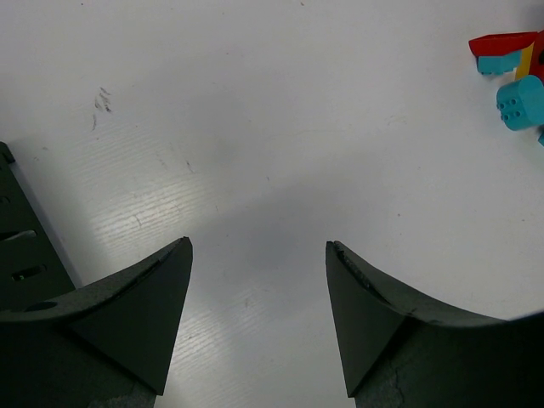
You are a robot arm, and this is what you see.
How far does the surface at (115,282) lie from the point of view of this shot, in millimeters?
93 mm
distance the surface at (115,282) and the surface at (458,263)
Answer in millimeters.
426 mm
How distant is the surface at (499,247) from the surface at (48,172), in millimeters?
528 mm
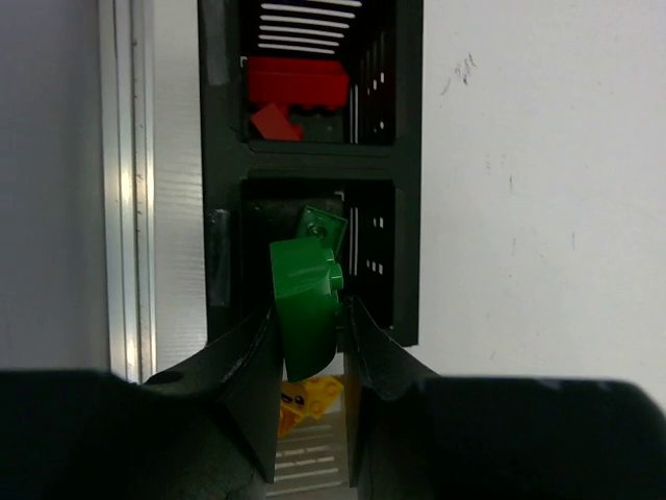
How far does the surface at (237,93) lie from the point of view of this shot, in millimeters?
182 mm
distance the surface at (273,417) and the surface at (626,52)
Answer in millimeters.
455 mm
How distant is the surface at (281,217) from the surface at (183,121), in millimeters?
102 mm
